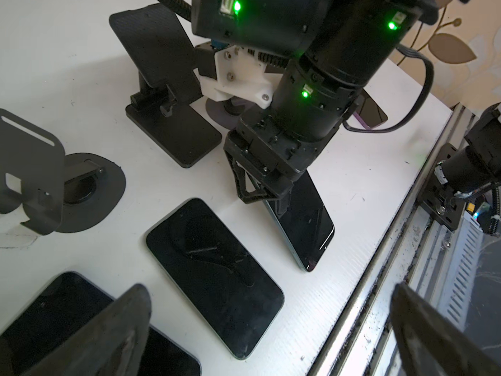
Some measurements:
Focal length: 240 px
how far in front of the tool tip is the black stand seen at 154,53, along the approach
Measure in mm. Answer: Close to 200 millimeters.
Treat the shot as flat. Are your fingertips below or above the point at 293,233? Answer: In the shot, the fingertips are below the point at 293,233.
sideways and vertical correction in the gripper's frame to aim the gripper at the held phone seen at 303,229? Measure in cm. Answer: Go 3.9 centimeters to the right and 10.1 centimeters down.
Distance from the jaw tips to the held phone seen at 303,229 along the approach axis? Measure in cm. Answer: The held phone seen at 303,229: 15.0 centimeters.
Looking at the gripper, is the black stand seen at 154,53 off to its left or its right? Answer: Left, as far as I can tell.
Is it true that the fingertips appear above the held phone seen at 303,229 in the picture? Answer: No.
